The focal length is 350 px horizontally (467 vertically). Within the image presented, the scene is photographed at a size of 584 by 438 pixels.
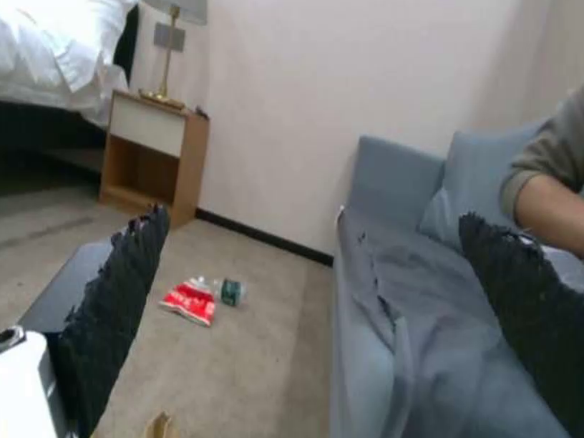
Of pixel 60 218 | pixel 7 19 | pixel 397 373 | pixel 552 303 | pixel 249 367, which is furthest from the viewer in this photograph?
pixel 60 218

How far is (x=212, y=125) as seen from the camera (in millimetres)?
2005

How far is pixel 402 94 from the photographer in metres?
1.88

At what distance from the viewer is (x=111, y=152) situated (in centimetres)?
174.2

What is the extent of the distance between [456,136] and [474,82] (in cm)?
31.9

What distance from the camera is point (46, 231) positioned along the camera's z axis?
50.78 inches

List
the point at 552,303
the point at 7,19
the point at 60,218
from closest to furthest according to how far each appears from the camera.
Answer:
the point at 552,303 < the point at 7,19 < the point at 60,218

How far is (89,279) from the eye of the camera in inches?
3.20

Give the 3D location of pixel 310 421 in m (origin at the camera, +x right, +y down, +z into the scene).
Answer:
(0.046, 0.374, 0.853)

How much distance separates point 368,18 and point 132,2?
130.0 cm

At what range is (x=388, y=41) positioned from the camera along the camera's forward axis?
1.86 metres

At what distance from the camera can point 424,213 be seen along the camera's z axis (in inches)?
67.08

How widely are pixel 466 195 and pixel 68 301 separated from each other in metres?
1.56

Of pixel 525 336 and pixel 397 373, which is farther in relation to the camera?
pixel 397 373

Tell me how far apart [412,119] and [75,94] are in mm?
1617

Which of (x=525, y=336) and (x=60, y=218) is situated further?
(x=60, y=218)

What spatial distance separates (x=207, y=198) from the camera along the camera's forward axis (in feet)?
6.70

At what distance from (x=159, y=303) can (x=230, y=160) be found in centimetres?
103.3

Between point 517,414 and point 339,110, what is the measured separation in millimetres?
1616

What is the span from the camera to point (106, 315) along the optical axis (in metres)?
0.08

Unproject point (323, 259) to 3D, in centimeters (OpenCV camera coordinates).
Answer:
(17.7, 17.5, 200.7)

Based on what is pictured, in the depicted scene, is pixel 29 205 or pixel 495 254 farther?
pixel 29 205

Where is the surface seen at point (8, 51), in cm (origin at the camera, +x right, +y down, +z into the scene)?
(-95.8, -42.5, 114.6)
